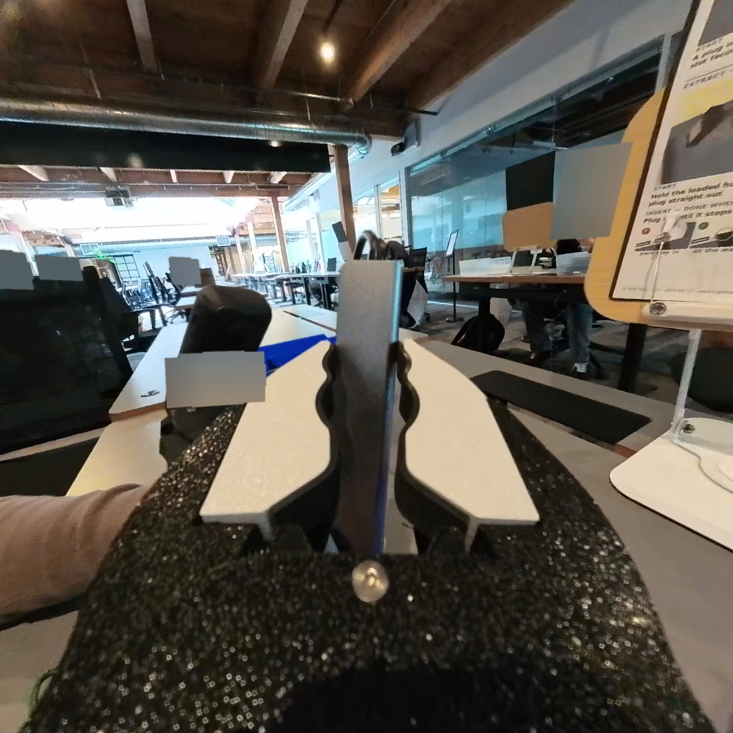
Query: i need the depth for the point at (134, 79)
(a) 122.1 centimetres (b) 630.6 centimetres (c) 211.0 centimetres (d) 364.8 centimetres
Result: (d) 364.8 centimetres
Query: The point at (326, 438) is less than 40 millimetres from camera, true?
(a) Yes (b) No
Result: (b) No
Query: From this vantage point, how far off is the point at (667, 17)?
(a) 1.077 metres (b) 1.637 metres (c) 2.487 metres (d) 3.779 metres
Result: (c) 2.487 metres
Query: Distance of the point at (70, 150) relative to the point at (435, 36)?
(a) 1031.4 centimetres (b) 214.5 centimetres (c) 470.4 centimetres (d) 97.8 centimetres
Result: (c) 470.4 centimetres
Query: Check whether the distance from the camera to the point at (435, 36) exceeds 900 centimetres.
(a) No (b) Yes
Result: (a) No
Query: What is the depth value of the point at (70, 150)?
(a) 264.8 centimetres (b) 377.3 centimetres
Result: (b) 377.3 centimetres
